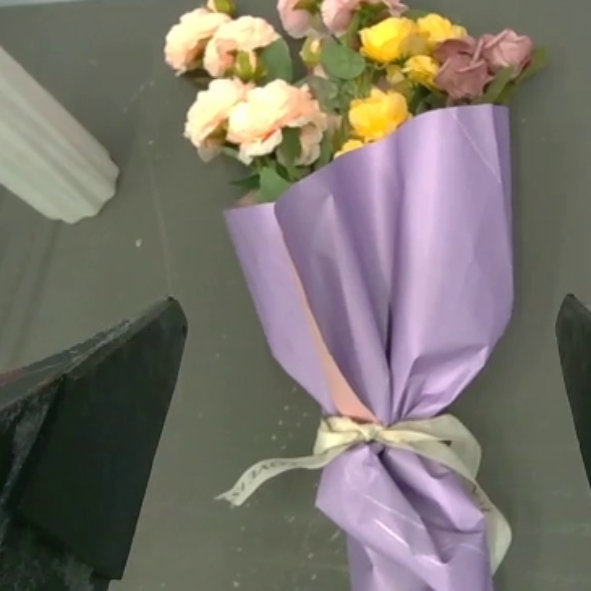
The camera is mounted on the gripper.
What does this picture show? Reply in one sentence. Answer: A wrapped bouquet of peach, yellow and dusky pink flowers lies on a grey surface between two dark gripper fingers, with a pale ridged object at the upper left.
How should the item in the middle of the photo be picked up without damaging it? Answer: Gently, by the tied, narrow part
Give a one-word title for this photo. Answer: Bouquet
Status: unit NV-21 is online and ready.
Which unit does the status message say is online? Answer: The unit that is online is NV-21.
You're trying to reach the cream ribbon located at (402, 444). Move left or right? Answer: Right
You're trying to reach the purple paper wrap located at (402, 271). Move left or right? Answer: Right
